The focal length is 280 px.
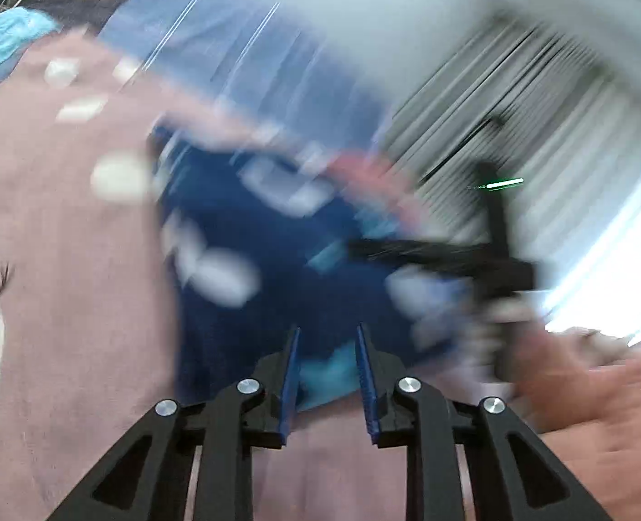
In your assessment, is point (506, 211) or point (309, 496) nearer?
point (309, 496)

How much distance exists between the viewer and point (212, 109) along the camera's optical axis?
0.706 m

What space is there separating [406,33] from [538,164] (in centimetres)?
111.6

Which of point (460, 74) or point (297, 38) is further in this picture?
point (460, 74)

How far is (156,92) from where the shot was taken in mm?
510

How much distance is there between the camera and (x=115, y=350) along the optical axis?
0.110 meters

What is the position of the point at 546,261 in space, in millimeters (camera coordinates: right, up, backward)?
(1196, -4, -1135)

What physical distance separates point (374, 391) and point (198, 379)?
9.9 cm

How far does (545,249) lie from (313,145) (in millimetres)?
1307

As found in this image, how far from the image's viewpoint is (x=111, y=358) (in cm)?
10.6

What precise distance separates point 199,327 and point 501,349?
0.824 feet

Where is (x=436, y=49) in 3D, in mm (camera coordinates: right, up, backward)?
(783, 1472, -1415)

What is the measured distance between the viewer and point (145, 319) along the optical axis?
13.6 cm

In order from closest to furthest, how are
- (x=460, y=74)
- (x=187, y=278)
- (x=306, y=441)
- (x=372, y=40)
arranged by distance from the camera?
1. (x=306, y=441)
2. (x=187, y=278)
3. (x=372, y=40)
4. (x=460, y=74)

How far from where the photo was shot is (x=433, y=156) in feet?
5.180

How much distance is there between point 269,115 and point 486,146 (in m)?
1.236

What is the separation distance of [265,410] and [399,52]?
1914mm

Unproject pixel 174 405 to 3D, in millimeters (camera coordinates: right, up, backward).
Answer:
(-44, -43, -67)

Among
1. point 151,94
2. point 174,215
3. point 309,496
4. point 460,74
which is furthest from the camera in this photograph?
point 460,74

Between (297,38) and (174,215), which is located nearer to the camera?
(174,215)

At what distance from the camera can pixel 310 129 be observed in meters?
1.167

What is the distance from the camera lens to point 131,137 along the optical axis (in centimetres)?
24.1

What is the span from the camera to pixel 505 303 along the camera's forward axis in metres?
0.192
